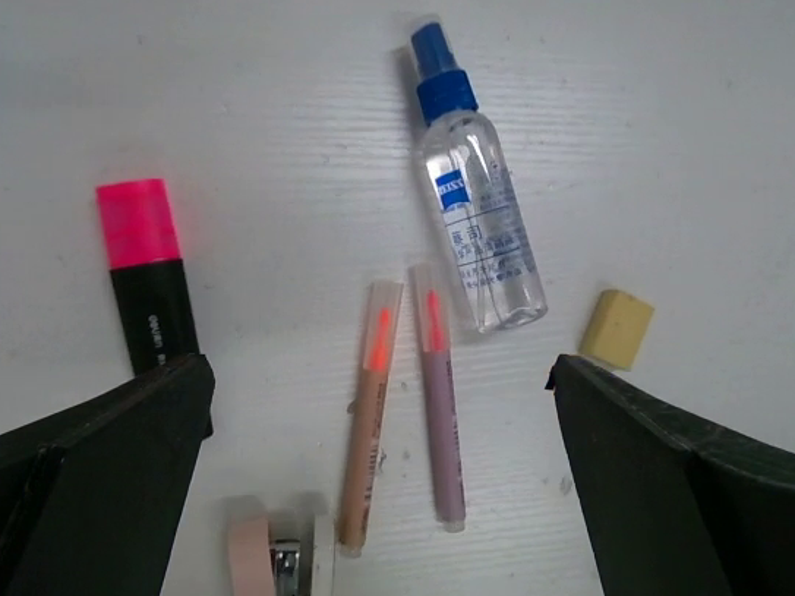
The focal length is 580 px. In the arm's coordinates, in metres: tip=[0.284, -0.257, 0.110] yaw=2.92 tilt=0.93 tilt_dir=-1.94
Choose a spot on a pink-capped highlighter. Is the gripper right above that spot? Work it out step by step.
Pink-capped highlighter: pixel (147, 270)
Going straight down, the gripper lands at: (346, 346)
Gap right in the image ≈ -0.077 m
Gap up in the image ≈ 0.032 m
Image right, in the arm's axes = (cos(yaw), sin(yaw)) = (cos(2.92), sin(2.92)) = (-0.976, 0.220)
Image up, in the arm's axes = (-sin(yaw), cos(yaw)) = (-0.220, -0.976)
Move = gap right · image right + gap up · image up = -0.077 · (-0.976, 0.220) + 0.032 · (-0.220, -0.976) = (0.068, -0.048) m
New position = tip + move = (0.284, -0.257) + (0.068, -0.048) = (0.352, -0.305) m
Distance to move = √(0.068² + (-0.048)²) = 0.083 m
Lined up (within 0.02 m)? 0.083 ≥ 0.02, so no
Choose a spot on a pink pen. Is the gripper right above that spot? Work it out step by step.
Pink pen: pixel (431, 302)
Going straight down, the gripper lands at: (346, 346)
Gap right in the image ≈ 0.037 m
Gap up in the image ≈ 0.019 m
Image right, in the arm's axes = (cos(yaw), sin(yaw)) = (cos(2.92), sin(2.92)) = (-0.976, 0.220)
Image up, in the arm's axes = (-sin(yaw), cos(yaw)) = (-0.220, -0.976)
Move = gap right · image right + gap up · image up = 0.037 · (-0.976, 0.220) + 0.019 · (-0.220, -0.976) = (-0.040, -0.010) m
New position = tip + move = (0.284, -0.257) + (-0.040, -0.010) = (0.244, -0.267) m
Distance to move = √((-0.040)² + (-0.010)²) = 0.041 m
Lined up (within 0.02 m)? 0.041 ≥ 0.02, so no
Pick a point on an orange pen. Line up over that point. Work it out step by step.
Orange pen: pixel (385, 292)
Going straight down, the gripper lands at: (346, 346)
Gap right in the image ≈ 0.017 m
Gap up in the image ≈ 0.023 m
Image right, in the arm's axes = (cos(yaw), sin(yaw)) = (cos(2.92), sin(2.92)) = (-0.976, 0.220)
Image up, in the arm's axes = (-sin(yaw), cos(yaw)) = (-0.220, -0.976)
Move = gap right · image right + gap up · image up = 0.017 · (-0.976, 0.220) + 0.023 · (-0.220, -0.976) = (-0.022, -0.019) m
New position = tip + move = (0.284, -0.257) + (-0.022, -0.019) = (0.262, -0.276) m
Distance to move = √((-0.022)² + (-0.019)²) = 0.029 m
Already lined up (within 0.02 m)? 0.029 ≥ 0.02, so no
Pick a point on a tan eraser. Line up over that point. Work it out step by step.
Tan eraser: pixel (615, 331)
Going straight down, the gripper lands at: (346, 346)
Gap right in the image ≈ 0.121 m
Gap up in the image ≈ 0.005 m
Image right, in the arm's axes = (cos(yaw), sin(yaw)) = (cos(2.92), sin(2.92)) = (-0.976, 0.220)
Image up, in the arm's axes = (-sin(yaw), cos(yaw)) = (-0.220, -0.976)
Move = gap right · image right + gap up · image up = 0.121 · (-0.976, 0.220) + 0.005 · (-0.220, -0.976) = (-0.119, 0.022) m
New position = tip + move = (0.284, -0.257) + (-0.119, 0.022) = (0.165, -0.235) m
Distance to move = √((-0.119)² + 0.022²) = 0.121 m
Already lined up (within 0.02 m)? 0.121 ≥ 0.02, so no
